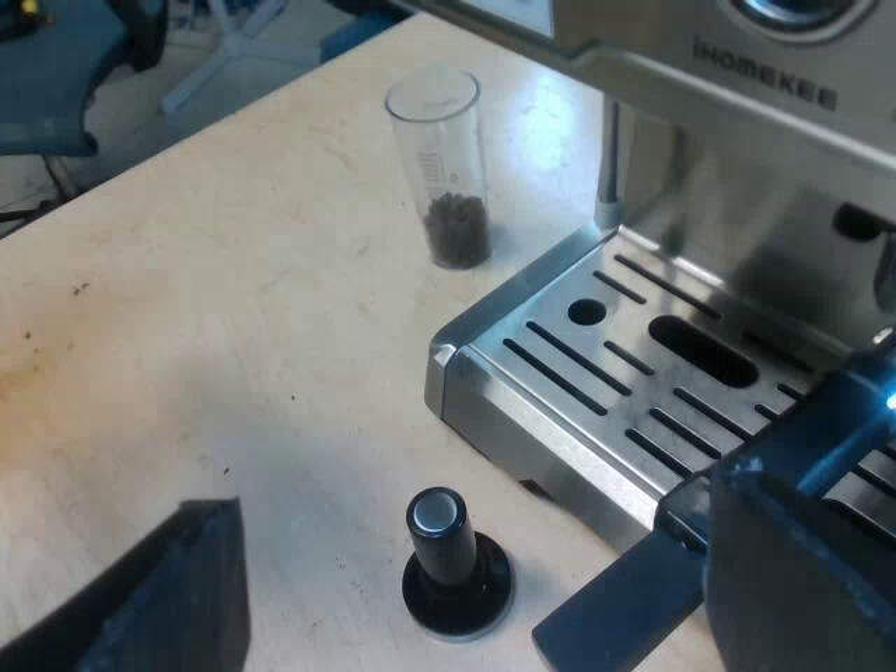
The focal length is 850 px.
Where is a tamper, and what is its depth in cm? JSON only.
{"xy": [452, 559], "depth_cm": 35.5}
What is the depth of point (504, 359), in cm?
41.1
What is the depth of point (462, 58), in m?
0.706
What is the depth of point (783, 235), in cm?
37.5
